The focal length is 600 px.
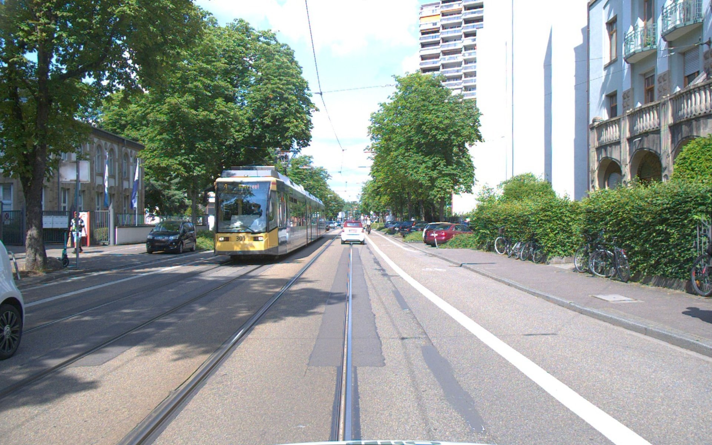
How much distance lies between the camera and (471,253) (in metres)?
28.0

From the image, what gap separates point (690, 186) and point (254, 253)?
535 inches

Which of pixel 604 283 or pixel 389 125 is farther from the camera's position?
pixel 389 125

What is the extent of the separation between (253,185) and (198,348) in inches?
577

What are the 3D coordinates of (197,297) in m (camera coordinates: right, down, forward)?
(-3.36, 1.54, 12.26)

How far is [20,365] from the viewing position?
645 cm

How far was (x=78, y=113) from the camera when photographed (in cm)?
1774

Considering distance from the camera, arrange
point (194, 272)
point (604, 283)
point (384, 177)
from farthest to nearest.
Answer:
point (384, 177), point (194, 272), point (604, 283)

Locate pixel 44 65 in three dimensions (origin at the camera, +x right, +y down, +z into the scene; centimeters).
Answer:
(-921, -423, 1737)

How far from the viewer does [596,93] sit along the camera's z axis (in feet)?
100

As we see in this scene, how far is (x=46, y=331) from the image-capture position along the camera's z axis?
28.1ft

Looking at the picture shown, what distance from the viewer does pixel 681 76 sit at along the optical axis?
22.4 m

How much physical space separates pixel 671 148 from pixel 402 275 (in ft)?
33.3

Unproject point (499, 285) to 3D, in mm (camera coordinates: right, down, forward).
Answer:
(3396, 1566, 14746)

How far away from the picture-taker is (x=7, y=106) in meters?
19.6

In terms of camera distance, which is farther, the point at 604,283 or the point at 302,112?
the point at 302,112

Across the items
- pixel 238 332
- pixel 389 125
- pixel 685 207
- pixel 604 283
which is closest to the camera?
pixel 238 332

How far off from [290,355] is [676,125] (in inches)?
677

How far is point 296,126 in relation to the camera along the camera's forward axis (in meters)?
43.1

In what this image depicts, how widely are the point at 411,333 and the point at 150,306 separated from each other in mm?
5278

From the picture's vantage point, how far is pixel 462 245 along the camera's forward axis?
3459 cm

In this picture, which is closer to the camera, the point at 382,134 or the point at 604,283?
the point at 604,283

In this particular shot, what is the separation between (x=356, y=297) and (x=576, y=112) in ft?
97.9
